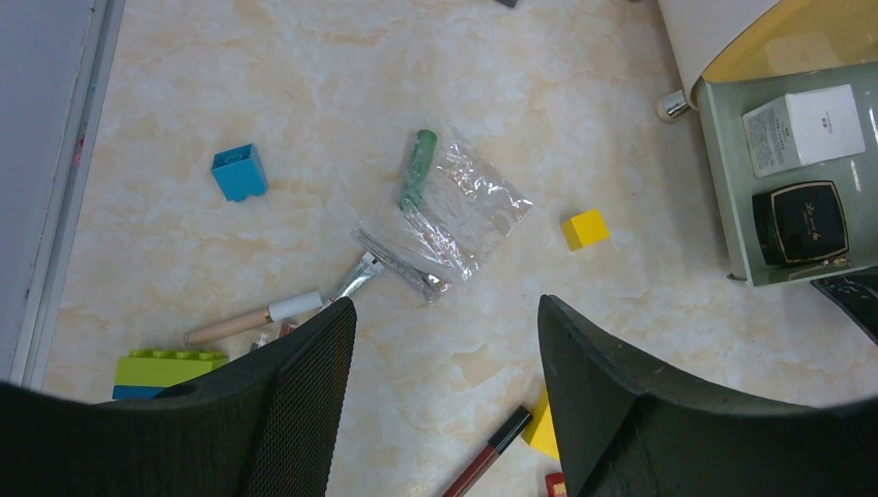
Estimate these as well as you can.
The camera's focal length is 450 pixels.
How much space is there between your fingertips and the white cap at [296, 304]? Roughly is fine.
22 centimeters

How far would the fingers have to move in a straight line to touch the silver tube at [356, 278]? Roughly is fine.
22 centimeters

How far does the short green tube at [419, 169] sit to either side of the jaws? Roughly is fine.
Left by 2 centimeters

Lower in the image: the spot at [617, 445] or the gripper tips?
The spot at [617, 445]

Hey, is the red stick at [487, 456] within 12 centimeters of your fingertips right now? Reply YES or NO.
NO

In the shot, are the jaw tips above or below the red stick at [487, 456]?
Above

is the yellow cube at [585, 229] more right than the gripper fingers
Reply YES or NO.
YES

